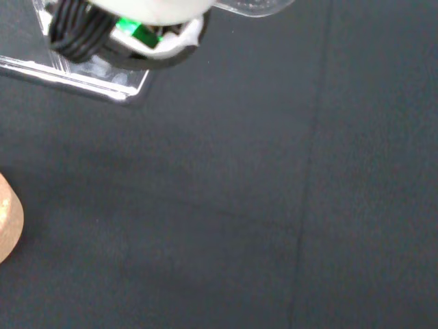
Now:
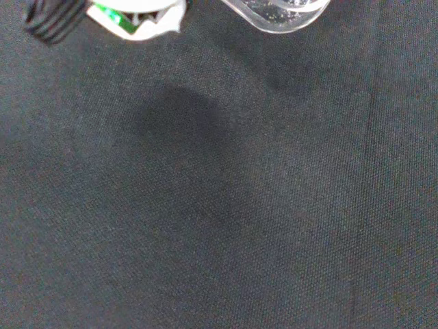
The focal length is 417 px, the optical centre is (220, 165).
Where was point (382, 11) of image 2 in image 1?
[306, 192]
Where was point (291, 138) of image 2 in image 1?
[263, 256]
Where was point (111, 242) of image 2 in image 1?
[188, 305]
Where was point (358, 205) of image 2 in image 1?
[293, 288]
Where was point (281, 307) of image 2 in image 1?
out of view
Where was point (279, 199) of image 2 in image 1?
[258, 285]
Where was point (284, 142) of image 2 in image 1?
[260, 258]
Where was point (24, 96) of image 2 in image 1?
[147, 238]
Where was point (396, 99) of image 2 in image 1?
[311, 237]
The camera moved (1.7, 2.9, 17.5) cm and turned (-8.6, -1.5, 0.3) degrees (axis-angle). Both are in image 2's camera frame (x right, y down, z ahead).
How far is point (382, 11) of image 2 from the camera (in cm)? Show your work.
In image 1: (306, 192)
Lens distortion: small
Corrected for the turn = (306, 192) rotated by (8.6, 1.5, -0.3) degrees = (318, 129)
Disparity in y = 129 - 11 = 118 px
Pixels from centre = 129 - 165 = -36 px
Depth = (focal length × move down - pixels from centre × move ahead) / disparity = (417 × 2.9 - (-36) × 17.5) / 118 = (1209.3 - (-630)) / 118 = 1839.3 / 118 = 15.6 cm
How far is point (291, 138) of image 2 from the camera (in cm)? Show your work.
In image 1: (263, 256)
Lens distortion: small
Corrected for the turn = (263, 256) rotated by (8.6, 1.5, -0.3) degrees = (273, 192)
Disparity in y = 192 - 138 = 54 px
Pixels from centre = 192 - 165 = 27 px
Depth = (focal length × move down - pixels from centre × move ahead) / disparity = (417 × 2.9 - 27 × 17.5) / 54 = (1209.3 - 472.5) / 54 = 736.8 / 54 = 13.6 cm
